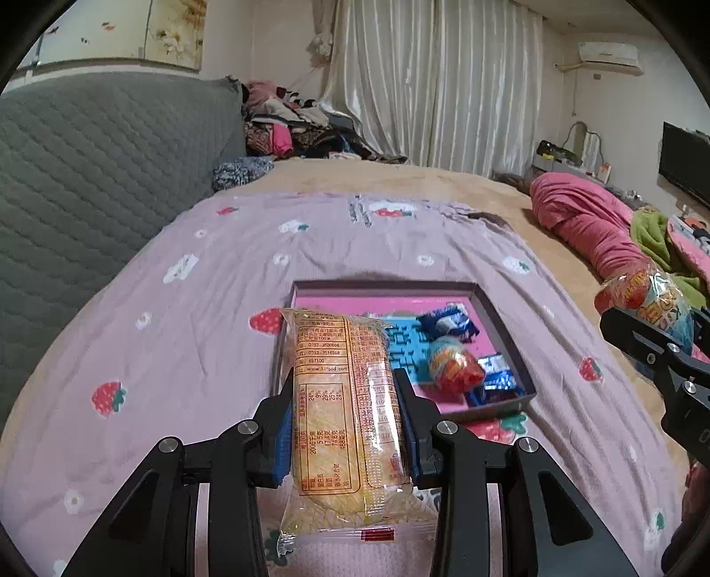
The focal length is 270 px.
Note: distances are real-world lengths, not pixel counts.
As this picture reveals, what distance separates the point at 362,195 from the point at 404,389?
820 mm

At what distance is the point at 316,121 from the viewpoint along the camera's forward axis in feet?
5.307

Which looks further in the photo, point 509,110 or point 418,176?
point 509,110

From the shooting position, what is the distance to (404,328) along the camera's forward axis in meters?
0.384

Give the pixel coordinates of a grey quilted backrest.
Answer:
(89, 177)

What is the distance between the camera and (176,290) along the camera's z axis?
0.417m

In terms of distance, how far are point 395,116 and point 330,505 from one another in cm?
271.8

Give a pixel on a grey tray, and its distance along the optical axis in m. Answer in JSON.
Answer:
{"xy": [399, 284], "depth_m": 0.431}

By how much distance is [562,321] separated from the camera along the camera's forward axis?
0.401 meters

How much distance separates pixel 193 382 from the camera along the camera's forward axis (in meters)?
0.285

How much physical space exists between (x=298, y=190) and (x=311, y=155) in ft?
2.891

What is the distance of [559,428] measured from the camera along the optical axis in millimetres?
240

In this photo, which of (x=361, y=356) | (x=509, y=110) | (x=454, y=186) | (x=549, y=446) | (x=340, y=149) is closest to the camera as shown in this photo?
(x=361, y=356)

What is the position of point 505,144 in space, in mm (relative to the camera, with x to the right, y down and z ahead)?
(1657, -1703, 2226)

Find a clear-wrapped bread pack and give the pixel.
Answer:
(341, 413)

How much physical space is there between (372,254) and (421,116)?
92.28 inches

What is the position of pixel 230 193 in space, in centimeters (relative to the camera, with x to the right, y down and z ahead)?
(-46.6, -42.7, 92.9)

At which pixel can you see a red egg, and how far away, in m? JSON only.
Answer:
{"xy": [454, 365], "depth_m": 0.280}

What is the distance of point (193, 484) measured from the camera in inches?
2.37

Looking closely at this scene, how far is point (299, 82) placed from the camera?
6.185ft
